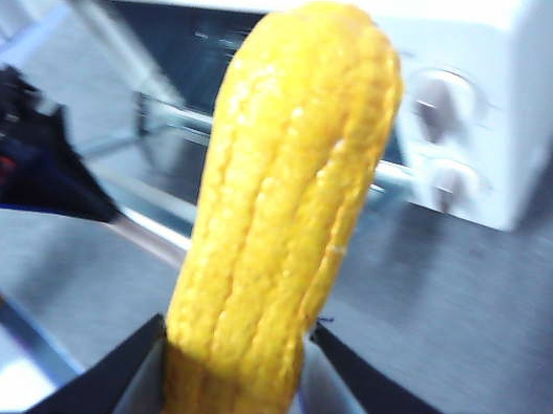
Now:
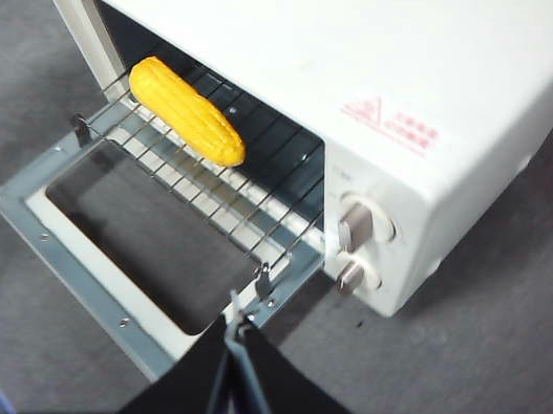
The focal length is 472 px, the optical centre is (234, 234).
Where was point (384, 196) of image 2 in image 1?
[457, 56]
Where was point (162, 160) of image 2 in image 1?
hidden
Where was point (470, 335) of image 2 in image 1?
out of view
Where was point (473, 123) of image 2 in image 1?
out of view
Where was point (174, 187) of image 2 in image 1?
hidden
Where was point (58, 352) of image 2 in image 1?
hidden
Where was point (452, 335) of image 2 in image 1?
out of view
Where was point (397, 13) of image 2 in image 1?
out of view
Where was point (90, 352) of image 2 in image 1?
hidden
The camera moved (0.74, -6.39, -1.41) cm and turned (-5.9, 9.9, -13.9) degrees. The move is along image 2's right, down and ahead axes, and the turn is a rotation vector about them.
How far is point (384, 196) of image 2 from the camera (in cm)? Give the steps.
Match in image 1: (457, 56)
Lens distortion: small
Corrected for the turn = (457, 56) rotated by (5.9, -9.9, 13.9) degrees = (411, 62)
Parallax in y = 62 - 196 = -134 px
Pixels from centre = 62 - 234 = -172 px
Depth = (focal length × move down - pixels from centre × move ahead) / parallax = (472 × (-6.39) - (-172) × (-1.41)) / (-134) = (-3016.08 - 242.52) / (-134) = -3258.6 / (-134) = 24.3 cm
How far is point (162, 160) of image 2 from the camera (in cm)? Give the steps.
Match in image 1: hidden, so can't triangulate
Depth by eye ≈ 51.2 cm
